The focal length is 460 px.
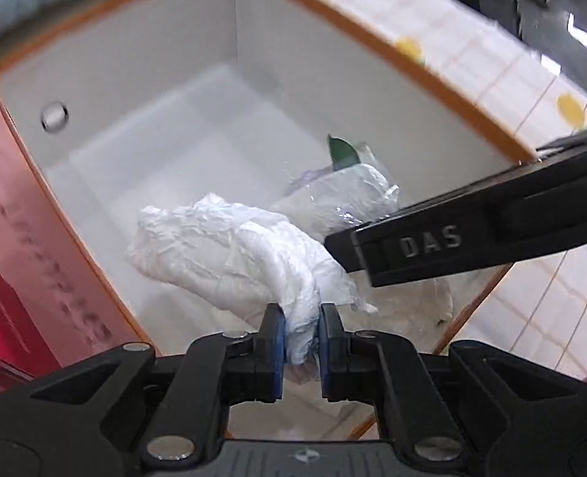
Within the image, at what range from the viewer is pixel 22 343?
8.29 inches

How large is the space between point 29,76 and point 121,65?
3.11 inches

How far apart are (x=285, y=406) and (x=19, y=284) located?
208 mm

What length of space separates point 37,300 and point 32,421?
0.263 meters

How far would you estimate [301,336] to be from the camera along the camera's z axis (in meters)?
0.135

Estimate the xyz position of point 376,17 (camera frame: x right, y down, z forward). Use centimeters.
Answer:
(9.1, -24.3, 45.5)

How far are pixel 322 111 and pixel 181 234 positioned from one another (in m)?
0.227

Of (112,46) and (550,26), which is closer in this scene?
(112,46)

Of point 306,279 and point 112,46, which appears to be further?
point 112,46

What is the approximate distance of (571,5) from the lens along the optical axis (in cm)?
134.6

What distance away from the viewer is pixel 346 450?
62mm

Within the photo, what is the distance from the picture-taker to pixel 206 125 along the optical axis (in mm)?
365

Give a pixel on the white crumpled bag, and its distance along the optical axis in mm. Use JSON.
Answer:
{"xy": [230, 254], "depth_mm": 158}

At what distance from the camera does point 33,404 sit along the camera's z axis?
6.7cm

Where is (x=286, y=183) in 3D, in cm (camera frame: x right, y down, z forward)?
(-0.5, -4.2, 34.4)

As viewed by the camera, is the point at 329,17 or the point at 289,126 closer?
the point at 329,17

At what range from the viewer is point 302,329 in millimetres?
135

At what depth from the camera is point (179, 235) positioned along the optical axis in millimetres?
170
